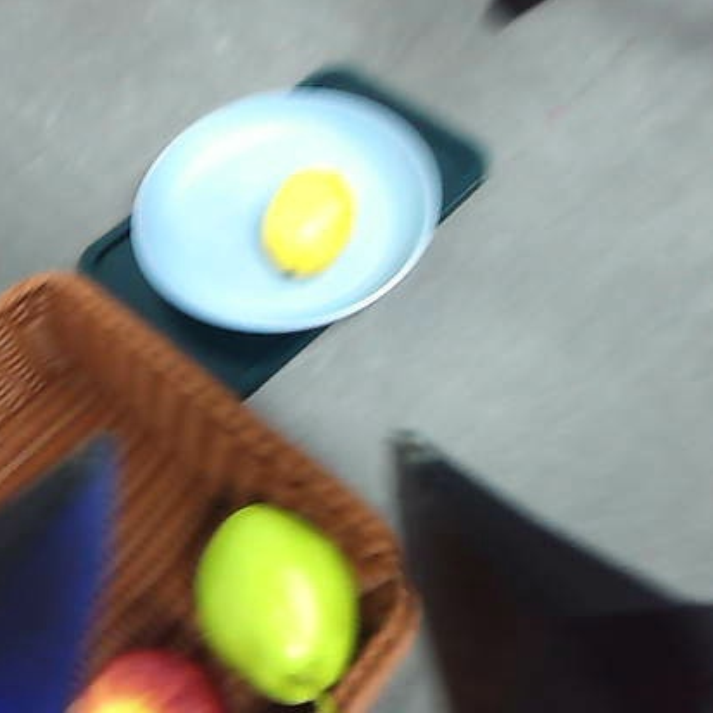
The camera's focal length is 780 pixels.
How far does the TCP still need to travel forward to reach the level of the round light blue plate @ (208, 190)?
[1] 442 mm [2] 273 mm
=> 1
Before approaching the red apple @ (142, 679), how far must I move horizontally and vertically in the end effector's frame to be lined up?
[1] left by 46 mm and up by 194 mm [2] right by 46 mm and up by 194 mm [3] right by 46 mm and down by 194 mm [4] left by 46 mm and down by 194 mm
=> 4
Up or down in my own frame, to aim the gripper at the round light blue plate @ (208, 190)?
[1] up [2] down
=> 2
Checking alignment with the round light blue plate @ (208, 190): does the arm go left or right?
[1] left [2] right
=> 1
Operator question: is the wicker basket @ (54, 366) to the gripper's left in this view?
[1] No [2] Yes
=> 2
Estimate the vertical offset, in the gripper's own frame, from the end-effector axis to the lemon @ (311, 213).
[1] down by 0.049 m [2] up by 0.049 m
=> 1
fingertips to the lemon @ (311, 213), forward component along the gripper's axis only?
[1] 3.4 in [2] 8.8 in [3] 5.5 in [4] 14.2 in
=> 4
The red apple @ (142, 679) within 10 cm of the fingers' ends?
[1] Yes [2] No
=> 2
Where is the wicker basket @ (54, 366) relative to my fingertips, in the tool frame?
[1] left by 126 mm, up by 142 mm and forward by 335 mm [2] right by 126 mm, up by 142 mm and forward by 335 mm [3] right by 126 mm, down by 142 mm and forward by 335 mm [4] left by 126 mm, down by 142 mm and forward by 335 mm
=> 4
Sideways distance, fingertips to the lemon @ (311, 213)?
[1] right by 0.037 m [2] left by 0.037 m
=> 1
